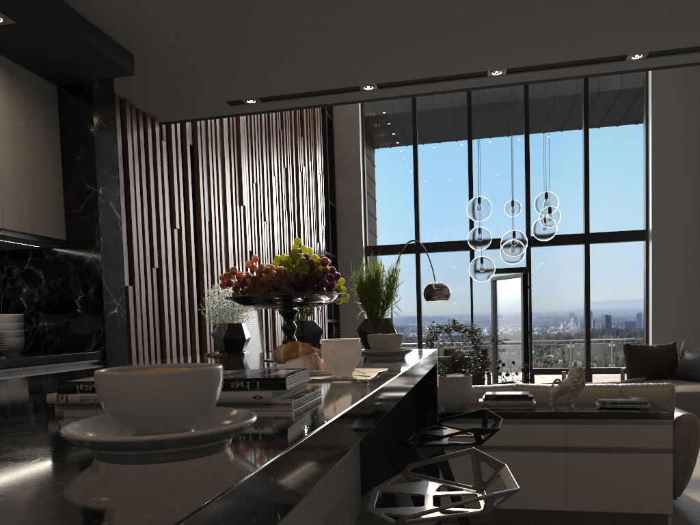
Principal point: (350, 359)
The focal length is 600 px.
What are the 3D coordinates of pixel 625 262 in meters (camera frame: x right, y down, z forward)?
(4.17, -1.48, 9.06)

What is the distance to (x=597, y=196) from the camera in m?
9.09

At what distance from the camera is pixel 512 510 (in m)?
3.62

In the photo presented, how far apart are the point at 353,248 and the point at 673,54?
6650 mm

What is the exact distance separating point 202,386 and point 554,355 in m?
9.50

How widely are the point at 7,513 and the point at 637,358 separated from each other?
8.38 m

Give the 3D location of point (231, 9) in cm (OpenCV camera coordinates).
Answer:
(-52, -154, 262)

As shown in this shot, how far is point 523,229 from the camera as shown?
368 inches

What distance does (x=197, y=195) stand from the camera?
4.52 metres

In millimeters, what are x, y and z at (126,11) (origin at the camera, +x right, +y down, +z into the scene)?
(-977, -1523, 2620)

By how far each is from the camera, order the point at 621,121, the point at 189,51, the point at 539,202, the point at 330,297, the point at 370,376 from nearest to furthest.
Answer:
the point at 370,376
the point at 330,297
the point at 189,51
the point at 539,202
the point at 621,121

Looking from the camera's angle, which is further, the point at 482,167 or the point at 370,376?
the point at 482,167

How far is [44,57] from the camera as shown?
281 cm

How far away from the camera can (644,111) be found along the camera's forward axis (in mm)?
8847

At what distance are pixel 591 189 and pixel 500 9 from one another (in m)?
7.14

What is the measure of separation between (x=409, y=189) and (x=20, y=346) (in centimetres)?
759

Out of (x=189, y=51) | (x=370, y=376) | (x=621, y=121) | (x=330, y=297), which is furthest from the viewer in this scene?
(x=621, y=121)

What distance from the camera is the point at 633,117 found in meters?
8.92

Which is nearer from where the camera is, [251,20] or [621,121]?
[251,20]

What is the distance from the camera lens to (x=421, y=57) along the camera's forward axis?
10.4 feet

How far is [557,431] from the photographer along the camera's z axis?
11.5 feet

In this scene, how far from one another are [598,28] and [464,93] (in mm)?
7016
